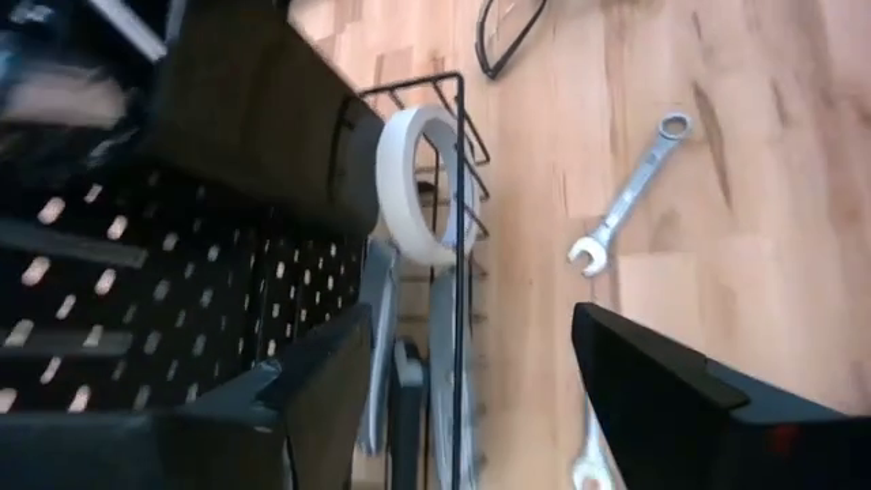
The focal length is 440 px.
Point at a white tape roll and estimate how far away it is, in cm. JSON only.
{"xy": [425, 120], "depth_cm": 26.5}
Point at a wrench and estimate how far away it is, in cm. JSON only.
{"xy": [594, 244], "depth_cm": 31.0}
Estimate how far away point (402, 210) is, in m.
0.255
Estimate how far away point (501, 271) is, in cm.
34.0
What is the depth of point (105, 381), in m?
0.192
